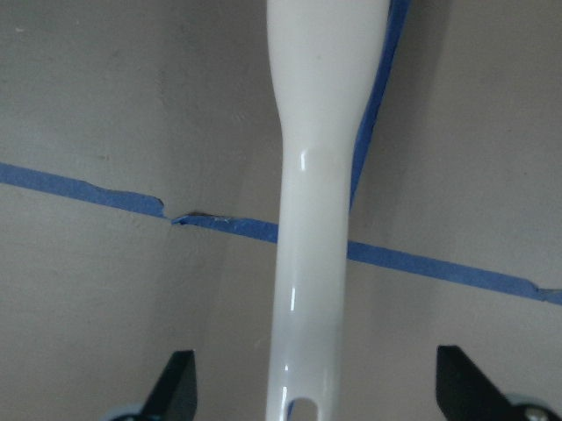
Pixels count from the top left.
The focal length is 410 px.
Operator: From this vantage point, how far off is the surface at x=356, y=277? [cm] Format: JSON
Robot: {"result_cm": 20.6}
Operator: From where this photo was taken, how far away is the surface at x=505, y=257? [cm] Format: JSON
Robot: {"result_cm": 20.0}
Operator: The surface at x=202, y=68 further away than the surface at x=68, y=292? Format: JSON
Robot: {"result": false}
